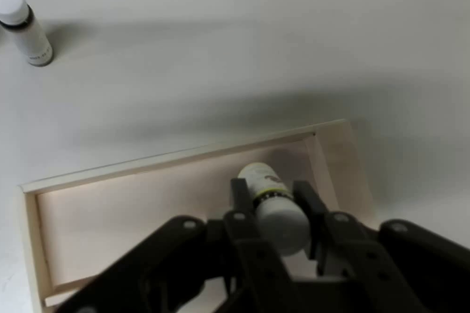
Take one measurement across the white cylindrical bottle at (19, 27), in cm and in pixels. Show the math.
Physical size ≈ 2.1 cm
Edges: (10, 34), (35, 17)
Size in the image = √((35 − 10)² + (34 − 17)²) = 30 px
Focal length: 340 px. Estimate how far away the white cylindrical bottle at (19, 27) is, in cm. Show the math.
Depth = focal length × physical size / size in the image = 340 × 2.1 / 30 = 23.8 cm
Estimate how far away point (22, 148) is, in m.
0.28
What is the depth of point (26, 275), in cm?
27.1
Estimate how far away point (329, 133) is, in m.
0.32
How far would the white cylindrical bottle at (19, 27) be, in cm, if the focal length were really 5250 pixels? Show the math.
Depth = focal length × physical size / size in the image = 5250 × 2.1 / 30 = 367.5 cm
